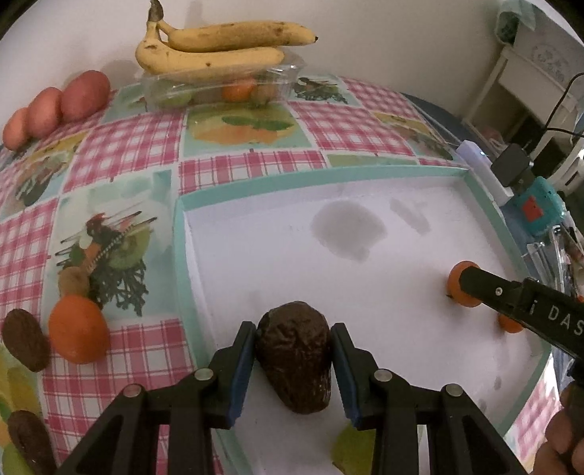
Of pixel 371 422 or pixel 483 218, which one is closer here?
pixel 371 422

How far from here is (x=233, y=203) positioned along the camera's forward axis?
0.501 feet

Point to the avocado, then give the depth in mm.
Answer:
(295,356), 96 mm

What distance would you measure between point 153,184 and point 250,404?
168 mm

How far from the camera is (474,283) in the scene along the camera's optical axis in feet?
0.436

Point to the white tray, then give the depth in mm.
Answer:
(246, 243), 154 mm

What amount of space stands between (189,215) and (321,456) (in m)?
0.162

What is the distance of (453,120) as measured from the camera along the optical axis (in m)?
0.435

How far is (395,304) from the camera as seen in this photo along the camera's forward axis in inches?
5.91

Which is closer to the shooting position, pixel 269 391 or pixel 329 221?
pixel 269 391

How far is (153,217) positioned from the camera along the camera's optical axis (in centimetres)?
15.6

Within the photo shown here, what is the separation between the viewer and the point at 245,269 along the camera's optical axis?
0.475 ft

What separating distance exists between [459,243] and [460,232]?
16 mm

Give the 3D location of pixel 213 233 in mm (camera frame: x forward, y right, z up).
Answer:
(152, -50, 3)

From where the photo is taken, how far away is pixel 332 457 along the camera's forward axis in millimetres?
81

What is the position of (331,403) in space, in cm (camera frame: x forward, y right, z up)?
(11.1, 2.2, -9.0)

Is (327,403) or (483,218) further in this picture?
(483,218)

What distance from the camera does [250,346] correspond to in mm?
99
